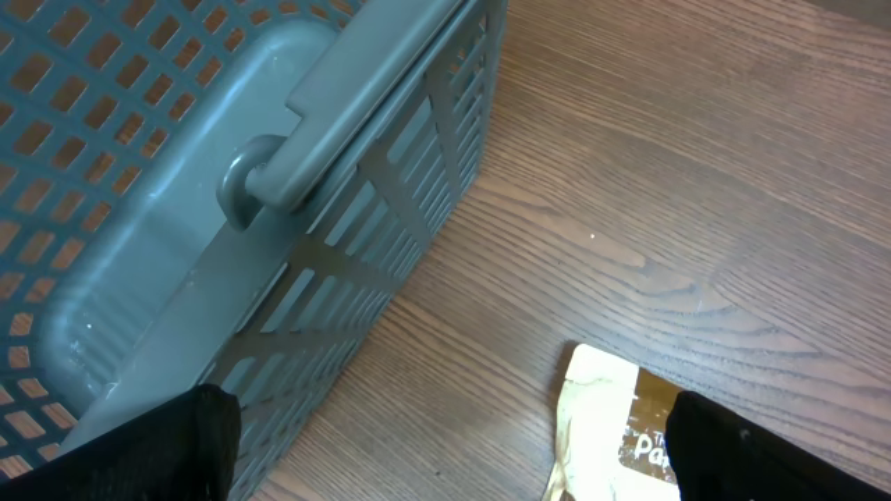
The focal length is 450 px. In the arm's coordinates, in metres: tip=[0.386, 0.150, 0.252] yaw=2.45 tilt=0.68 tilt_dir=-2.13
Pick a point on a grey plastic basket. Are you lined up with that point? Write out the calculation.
Grey plastic basket: pixel (162, 224)
Where the gripper would land if lowered straight down: (482, 368)
Gap right in the picture ≈ -0.266 m
Gap up in the picture ≈ 0.115 m
Picture right, in the arm's axes = (cos(yaw), sin(yaw)) = (cos(2.45), sin(2.45)) = (-0.770, 0.638)
Picture up, in the arm's axes = (-sin(yaw), cos(yaw)) = (-0.638, -0.770)
Move = gap right × picture right + gap up × picture up = -0.266 × (-0.770, 0.638) + 0.115 × (-0.638, -0.770) = (0.131, -0.258) m
Goal = tip + move = (0.386, 0.150) + (0.131, -0.258) = (0.517, -0.108) m
Length of the move = √(0.131² + (-0.258)²) = 0.289 m
Lined up (within 0.02 m)? 0.289 ≥ 0.02, so no
